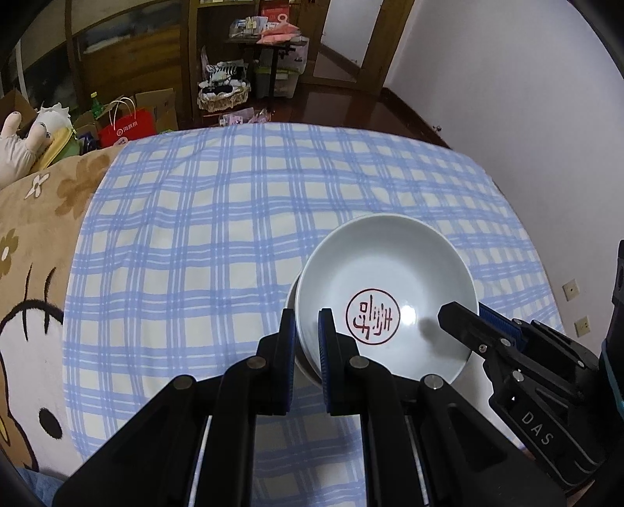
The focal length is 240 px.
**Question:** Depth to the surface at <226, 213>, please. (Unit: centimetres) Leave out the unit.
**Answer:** 27.7

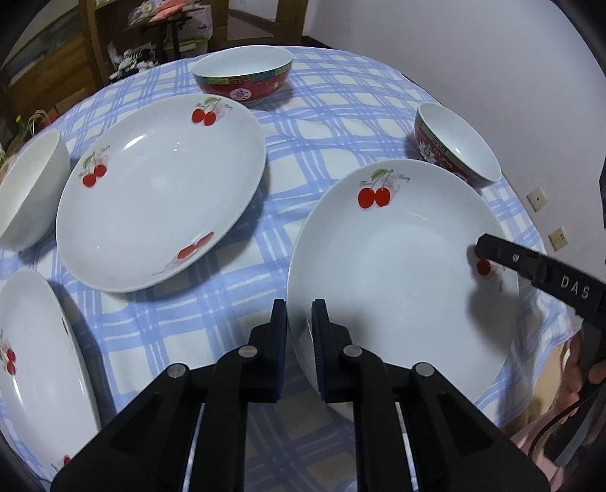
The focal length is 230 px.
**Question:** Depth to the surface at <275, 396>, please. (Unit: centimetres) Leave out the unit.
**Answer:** 6.4

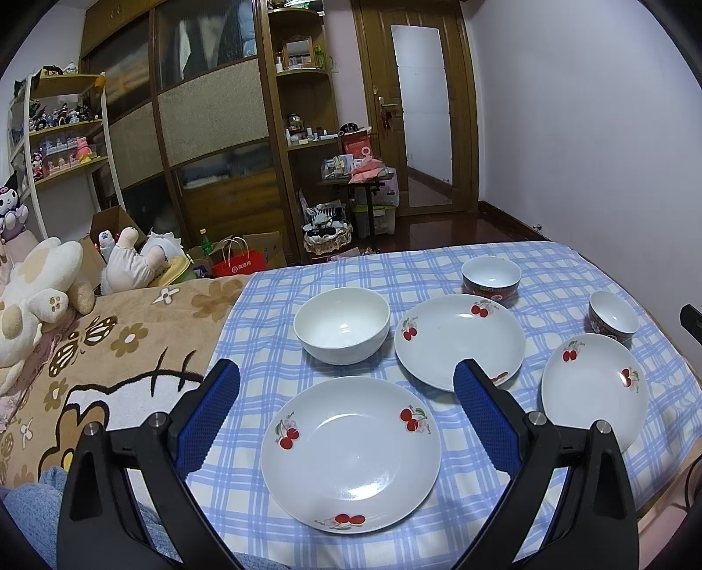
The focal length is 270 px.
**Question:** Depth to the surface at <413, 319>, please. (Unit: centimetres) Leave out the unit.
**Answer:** 40.0

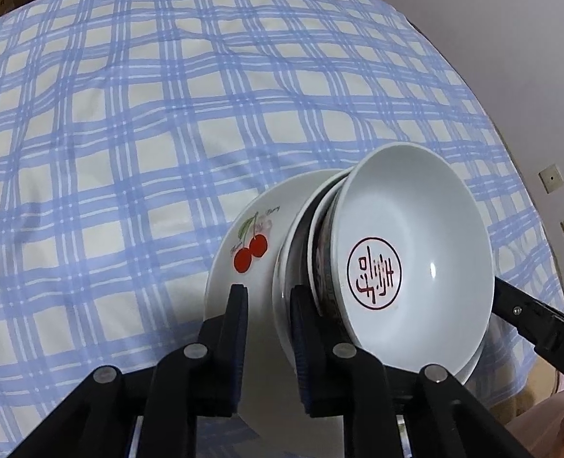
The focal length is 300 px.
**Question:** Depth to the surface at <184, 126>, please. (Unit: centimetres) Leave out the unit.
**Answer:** 20.4

